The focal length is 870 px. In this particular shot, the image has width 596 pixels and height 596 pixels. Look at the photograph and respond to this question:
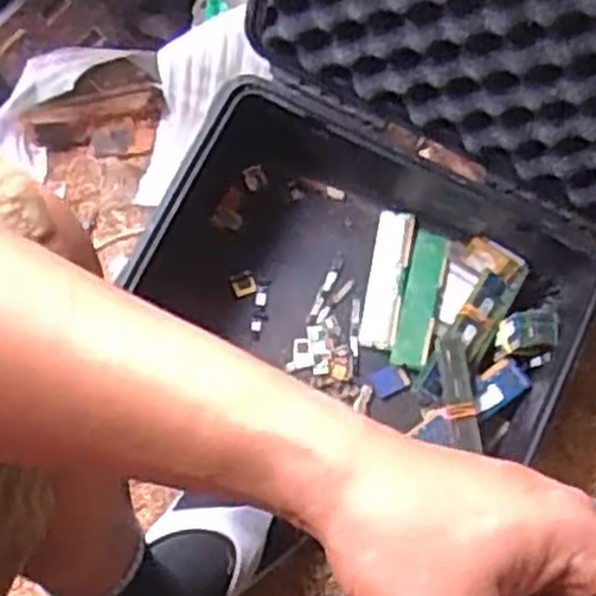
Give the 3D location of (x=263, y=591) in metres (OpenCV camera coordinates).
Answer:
(-0.030, 0.257, 0.750)

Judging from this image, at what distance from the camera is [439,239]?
0.821 m

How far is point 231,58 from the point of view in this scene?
786mm

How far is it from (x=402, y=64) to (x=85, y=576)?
1.490 feet

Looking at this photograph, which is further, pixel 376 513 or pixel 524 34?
pixel 524 34

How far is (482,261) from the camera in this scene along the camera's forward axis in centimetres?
81.4

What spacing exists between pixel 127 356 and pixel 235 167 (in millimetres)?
576

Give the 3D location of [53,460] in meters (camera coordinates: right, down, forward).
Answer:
(-0.083, 0.056, 0.300)

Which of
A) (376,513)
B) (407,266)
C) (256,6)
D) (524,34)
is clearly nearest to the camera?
(376,513)

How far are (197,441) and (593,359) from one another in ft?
2.065

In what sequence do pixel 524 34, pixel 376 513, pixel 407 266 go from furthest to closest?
pixel 407 266 > pixel 524 34 > pixel 376 513

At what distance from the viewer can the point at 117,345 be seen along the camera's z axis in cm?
28.4

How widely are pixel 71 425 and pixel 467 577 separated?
136 millimetres

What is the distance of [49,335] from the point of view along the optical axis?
28.4 centimetres

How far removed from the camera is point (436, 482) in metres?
0.270

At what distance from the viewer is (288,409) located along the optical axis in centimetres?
27.9

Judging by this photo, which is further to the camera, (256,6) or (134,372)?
(256,6)

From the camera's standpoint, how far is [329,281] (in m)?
0.813

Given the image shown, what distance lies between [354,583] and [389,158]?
557 mm

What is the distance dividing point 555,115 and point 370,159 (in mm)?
173

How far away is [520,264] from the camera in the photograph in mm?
815

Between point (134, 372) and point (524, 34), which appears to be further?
point (524, 34)

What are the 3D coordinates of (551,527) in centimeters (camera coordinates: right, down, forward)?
(7.8, 7.1, 26.1)
